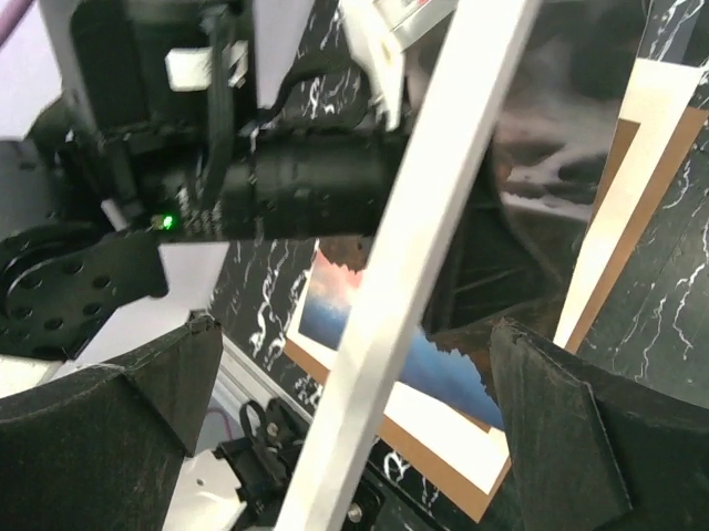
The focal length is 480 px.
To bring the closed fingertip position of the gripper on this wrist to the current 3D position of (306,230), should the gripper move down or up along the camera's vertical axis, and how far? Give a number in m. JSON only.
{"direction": "up", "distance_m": 0.036}

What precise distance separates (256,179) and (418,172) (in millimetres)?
80

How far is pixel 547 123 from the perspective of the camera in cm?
42.8

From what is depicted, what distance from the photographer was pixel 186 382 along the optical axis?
0.404ft

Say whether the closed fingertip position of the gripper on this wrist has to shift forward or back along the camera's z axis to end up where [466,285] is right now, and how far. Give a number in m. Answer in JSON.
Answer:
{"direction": "forward", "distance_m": 0.067}

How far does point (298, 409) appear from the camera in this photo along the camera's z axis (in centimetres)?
60.3

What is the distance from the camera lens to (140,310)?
675 mm

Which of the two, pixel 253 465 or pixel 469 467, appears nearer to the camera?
pixel 469 467

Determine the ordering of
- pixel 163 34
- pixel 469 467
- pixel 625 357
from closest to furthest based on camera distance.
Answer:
1. pixel 163 34
2. pixel 625 357
3. pixel 469 467

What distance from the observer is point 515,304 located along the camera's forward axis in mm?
237

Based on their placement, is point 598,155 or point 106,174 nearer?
point 106,174

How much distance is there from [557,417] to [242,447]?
0.456 metres

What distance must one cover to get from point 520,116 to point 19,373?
1.388ft

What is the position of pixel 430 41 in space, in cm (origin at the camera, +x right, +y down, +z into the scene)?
(3.2, -9.4, 20.0)

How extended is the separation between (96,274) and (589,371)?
0.566 ft

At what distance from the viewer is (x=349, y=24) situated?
0.677ft

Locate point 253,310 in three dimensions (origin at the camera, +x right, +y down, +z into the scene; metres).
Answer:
(-0.138, 0.062, 0.666)

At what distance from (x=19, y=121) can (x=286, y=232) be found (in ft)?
1.339

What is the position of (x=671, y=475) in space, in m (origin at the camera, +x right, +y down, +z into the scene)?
(0.040, 0.026, 0.057)

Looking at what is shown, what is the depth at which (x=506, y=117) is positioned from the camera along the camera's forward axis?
0.452m

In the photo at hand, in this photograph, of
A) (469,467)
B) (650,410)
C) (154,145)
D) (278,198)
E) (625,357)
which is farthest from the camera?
(469,467)

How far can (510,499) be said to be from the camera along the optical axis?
42.9 centimetres

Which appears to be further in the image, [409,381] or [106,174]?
[409,381]

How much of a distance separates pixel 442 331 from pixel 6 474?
17.6 centimetres

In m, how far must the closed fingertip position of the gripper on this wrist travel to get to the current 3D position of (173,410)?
0.056

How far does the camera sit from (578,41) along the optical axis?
0.415m

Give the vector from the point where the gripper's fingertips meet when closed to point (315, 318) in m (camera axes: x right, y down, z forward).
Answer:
(-0.047, 0.045, 0.440)
